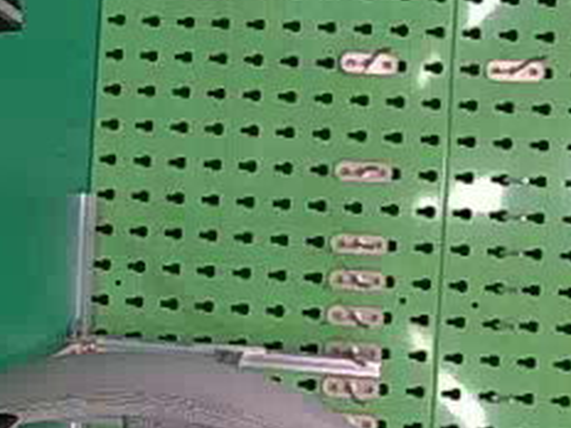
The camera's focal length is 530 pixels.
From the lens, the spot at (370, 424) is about 719 mm away.
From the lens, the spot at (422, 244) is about 745 mm away.
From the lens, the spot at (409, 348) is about 721 mm away.
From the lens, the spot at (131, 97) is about 729 mm away.
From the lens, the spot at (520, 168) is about 722 mm away.
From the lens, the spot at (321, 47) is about 726 mm away.
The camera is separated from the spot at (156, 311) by 726 mm.
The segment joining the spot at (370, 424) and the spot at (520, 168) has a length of 401 mm.
